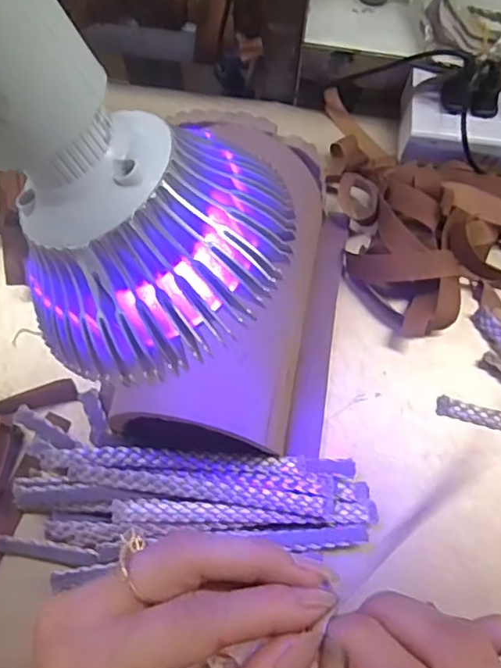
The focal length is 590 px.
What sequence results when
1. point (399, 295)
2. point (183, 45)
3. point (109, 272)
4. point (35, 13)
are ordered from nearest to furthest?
point (35, 13)
point (109, 272)
point (399, 295)
point (183, 45)

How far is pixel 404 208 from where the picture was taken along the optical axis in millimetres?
442

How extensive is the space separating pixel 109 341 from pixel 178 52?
0.423 metres

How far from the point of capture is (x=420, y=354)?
44.5 cm

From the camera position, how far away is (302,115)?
19.93 inches

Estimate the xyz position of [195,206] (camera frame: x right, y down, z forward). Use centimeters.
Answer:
(-1.5, -3.4, 15.8)

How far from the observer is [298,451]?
1.343ft

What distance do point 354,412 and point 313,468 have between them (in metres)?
0.056

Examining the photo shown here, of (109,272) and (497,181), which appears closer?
(109,272)

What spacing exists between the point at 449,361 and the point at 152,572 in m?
0.319

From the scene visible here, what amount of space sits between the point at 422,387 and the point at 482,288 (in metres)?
0.088

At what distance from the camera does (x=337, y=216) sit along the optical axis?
0.461 meters

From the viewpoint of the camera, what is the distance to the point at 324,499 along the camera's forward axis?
1.270 ft

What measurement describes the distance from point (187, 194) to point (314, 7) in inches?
16.35

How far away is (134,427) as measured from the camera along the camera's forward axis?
0.396 m

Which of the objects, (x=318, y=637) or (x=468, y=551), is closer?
(x=318, y=637)

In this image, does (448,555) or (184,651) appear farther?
(448,555)

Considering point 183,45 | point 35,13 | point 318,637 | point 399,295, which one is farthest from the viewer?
point 183,45

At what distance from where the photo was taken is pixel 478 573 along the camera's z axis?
393mm

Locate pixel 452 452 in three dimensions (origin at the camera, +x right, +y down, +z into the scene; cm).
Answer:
(14.1, 8.3, 42.3)

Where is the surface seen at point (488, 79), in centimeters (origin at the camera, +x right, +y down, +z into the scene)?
(17.8, -19.1, 45.0)

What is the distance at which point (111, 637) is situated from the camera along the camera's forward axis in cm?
17.0

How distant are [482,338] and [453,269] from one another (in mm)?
59
